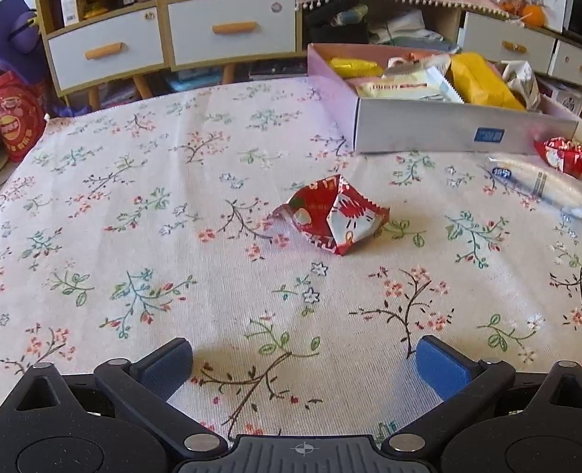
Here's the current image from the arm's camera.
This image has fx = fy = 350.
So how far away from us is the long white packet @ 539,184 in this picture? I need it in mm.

Depth: 218 mm.

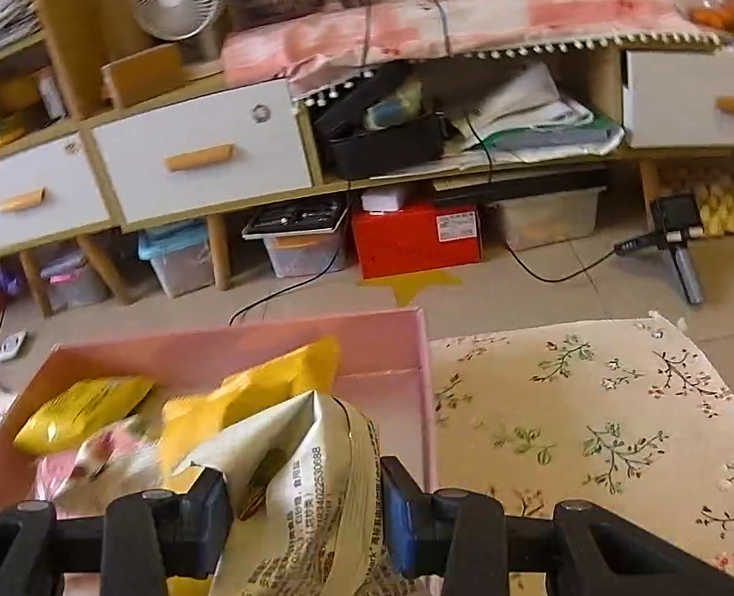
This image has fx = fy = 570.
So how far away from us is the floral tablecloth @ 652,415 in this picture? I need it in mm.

Depth: 283 mm.

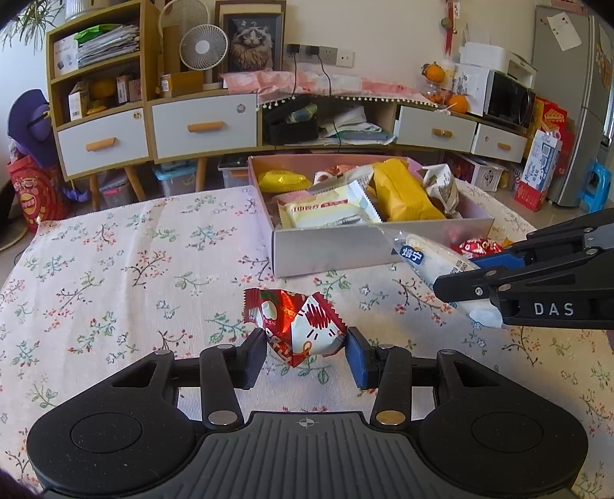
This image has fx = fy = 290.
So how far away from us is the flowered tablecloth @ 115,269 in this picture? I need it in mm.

Depth: 244 mm.

